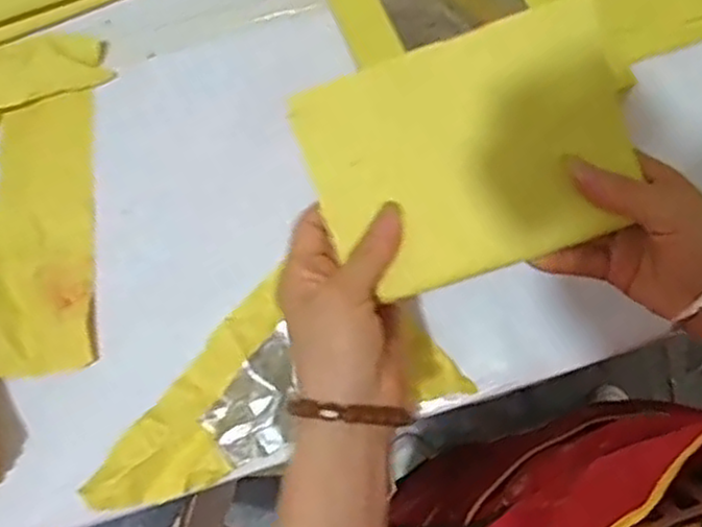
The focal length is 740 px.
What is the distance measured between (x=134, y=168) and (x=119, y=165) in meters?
0.010

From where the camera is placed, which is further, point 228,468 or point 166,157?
point 166,157

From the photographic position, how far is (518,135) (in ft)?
1.164

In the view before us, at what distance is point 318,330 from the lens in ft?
1.170

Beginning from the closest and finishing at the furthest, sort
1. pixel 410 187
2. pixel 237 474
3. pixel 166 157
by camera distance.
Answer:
1. pixel 410 187
2. pixel 237 474
3. pixel 166 157

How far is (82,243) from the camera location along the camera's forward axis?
552 mm

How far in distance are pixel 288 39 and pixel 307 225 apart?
8.34 inches

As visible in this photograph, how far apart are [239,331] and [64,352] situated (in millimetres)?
116

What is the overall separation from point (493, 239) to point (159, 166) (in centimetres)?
28.8

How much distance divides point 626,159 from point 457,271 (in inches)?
4.03

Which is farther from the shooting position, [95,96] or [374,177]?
[95,96]

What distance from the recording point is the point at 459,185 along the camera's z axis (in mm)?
368

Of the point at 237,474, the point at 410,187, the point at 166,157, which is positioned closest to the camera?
the point at 410,187

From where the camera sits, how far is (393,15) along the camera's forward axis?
0.505 meters

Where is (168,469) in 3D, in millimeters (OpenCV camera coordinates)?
(-111, 128, 510)

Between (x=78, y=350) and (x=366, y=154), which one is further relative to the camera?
(x=78, y=350)

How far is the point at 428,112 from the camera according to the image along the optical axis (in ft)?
1.195

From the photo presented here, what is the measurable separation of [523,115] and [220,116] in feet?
0.894

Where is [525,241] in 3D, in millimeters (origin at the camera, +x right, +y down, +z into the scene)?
(88, -11, 364)

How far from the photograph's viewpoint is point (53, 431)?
1.786 ft

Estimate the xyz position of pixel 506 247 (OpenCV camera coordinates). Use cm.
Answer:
(7.9, -0.8, 36.7)

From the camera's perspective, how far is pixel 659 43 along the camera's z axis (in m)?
0.509

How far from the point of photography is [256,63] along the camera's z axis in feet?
1.809
